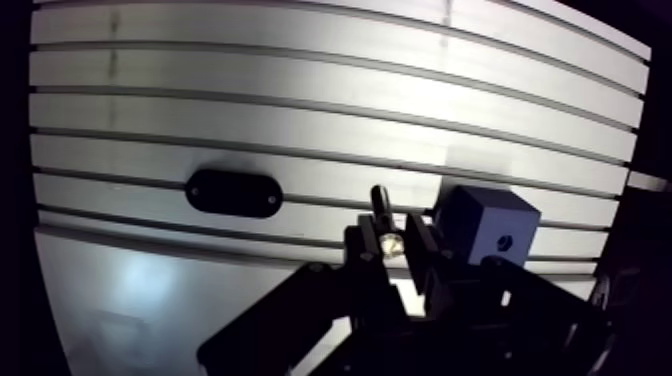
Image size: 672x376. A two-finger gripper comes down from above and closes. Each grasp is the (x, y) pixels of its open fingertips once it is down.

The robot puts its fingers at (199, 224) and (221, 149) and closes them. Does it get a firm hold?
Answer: Yes

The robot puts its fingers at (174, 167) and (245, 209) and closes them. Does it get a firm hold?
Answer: No

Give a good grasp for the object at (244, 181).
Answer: [[233, 227], [236, 159]]

